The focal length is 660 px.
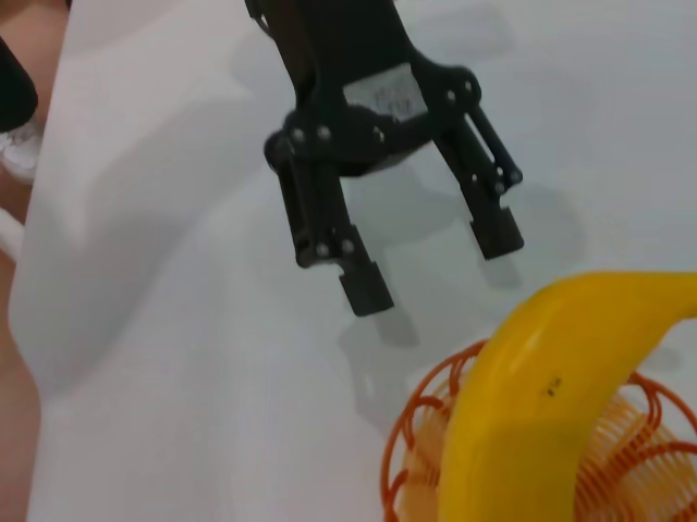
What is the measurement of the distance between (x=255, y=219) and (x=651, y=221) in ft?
0.669

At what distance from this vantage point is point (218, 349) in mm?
304

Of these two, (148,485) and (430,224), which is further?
(430,224)

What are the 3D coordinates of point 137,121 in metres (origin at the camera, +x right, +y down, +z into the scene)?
(-0.126, -0.082, 0.386)

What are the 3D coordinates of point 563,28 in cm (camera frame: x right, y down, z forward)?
(13.3, -15.0, 42.6)

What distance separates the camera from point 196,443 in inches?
11.01

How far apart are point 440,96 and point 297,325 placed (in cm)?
13.3

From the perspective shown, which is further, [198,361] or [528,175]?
[528,175]

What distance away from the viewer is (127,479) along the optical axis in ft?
0.893

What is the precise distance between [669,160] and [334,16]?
0.232 metres

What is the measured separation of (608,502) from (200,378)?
0.573ft

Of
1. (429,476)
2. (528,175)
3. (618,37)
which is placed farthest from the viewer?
(618,37)

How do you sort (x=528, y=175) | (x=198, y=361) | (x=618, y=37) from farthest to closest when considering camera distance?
(x=618, y=37) → (x=528, y=175) → (x=198, y=361)

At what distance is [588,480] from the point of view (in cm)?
25.5

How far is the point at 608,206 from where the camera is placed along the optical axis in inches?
13.61

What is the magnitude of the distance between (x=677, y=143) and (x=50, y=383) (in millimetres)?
345

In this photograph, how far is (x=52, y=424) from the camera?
0.286m

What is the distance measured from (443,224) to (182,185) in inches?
5.61

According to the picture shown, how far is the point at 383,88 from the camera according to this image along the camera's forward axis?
220mm

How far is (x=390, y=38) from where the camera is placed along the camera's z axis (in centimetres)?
22.0

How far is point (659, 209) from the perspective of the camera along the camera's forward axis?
0.344 m

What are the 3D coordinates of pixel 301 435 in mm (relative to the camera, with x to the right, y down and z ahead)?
(-23, 74, 281)

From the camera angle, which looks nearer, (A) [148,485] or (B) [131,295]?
(A) [148,485]
